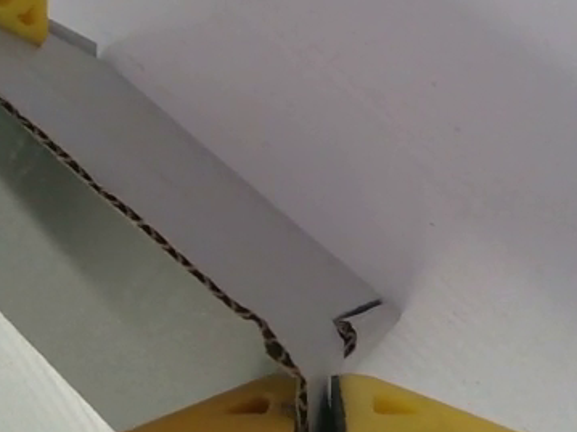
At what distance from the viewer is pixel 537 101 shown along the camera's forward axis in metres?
0.205

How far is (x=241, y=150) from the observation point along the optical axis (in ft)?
0.751

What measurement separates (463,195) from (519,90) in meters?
0.041

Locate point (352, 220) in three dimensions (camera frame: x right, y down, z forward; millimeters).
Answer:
(22, 1, 217)

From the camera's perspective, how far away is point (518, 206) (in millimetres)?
204

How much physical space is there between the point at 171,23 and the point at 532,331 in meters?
0.172

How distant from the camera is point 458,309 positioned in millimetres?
206

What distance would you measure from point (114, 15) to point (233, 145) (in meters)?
0.075

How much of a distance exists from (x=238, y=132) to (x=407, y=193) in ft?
0.214

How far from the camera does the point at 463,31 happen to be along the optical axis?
213 millimetres

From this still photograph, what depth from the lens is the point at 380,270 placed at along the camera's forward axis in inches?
8.41

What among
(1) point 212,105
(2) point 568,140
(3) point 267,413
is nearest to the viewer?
(3) point 267,413

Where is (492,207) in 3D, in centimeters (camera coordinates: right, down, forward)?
(6.8, -0.3, 20.6)

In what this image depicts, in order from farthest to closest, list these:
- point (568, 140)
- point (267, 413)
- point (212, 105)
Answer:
point (212, 105)
point (568, 140)
point (267, 413)

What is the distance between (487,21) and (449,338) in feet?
0.358

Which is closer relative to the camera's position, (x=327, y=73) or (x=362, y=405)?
(x=362, y=405)

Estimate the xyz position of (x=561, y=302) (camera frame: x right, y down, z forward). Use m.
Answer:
(0.088, 0.028, 0.199)

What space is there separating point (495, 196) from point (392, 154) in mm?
37

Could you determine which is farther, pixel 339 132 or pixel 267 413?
pixel 339 132

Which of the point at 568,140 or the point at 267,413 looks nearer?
the point at 267,413

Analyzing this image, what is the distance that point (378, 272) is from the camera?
214mm

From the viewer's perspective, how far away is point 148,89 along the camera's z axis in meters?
0.240

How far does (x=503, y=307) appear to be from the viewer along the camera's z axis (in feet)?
0.666
